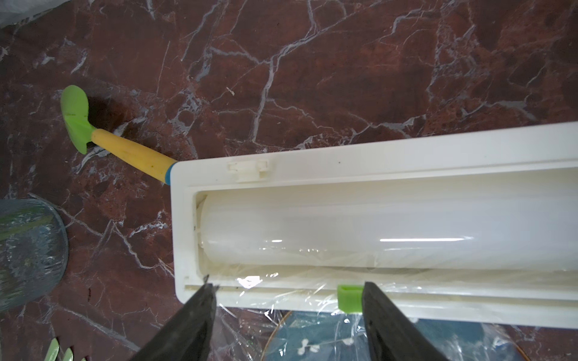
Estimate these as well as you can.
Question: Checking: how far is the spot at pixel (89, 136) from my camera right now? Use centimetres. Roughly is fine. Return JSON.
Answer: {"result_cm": 22}

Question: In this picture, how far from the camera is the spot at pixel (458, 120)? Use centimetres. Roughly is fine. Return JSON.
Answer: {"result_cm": 17}

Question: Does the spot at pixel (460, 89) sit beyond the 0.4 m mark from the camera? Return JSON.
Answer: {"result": false}

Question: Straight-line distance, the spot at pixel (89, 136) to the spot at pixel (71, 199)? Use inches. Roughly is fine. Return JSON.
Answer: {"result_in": 4}

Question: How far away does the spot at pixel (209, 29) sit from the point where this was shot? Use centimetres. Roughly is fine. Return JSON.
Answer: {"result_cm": 22}

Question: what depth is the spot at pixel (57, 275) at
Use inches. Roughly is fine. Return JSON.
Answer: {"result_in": 10}

